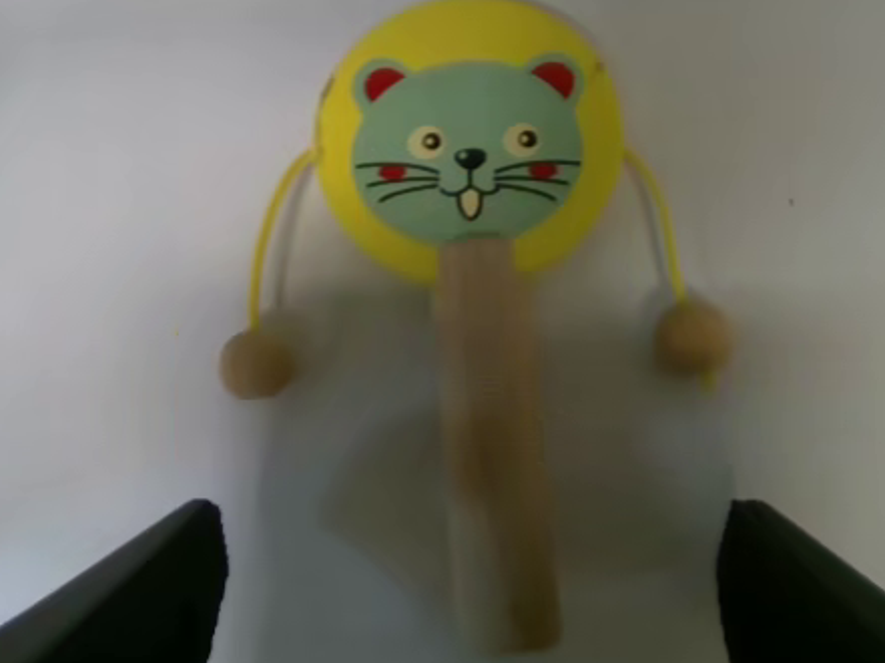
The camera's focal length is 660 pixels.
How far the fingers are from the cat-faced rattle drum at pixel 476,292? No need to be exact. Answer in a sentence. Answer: Measured from the fingertips, the cat-faced rattle drum at pixel 476,292 is 4 cm away.
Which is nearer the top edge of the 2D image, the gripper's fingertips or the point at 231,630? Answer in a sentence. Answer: The gripper's fingertips are nearer the top of the 2D image than the point at 231,630.
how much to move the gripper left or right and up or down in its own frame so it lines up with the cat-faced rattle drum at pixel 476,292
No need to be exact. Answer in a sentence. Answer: In the end effector's frame, pointing the fingers straight at the cat-faced rattle drum at pixel 476,292 calls for a shift of 1 cm to the right and 3 cm up.
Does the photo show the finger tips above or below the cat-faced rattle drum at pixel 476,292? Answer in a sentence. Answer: The finger tips appear below the cat-faced rattle drum at pixel 476,292 in the photo.
